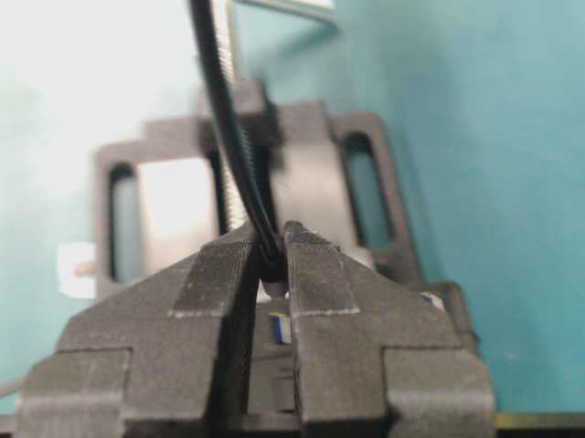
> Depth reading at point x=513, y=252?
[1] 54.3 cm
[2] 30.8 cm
[2]
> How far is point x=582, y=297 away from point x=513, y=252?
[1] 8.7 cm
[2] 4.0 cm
[2]
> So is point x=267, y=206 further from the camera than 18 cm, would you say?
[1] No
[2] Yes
[2]
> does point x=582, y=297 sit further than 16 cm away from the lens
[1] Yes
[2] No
[1]
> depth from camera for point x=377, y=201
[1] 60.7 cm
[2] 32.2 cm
[2]
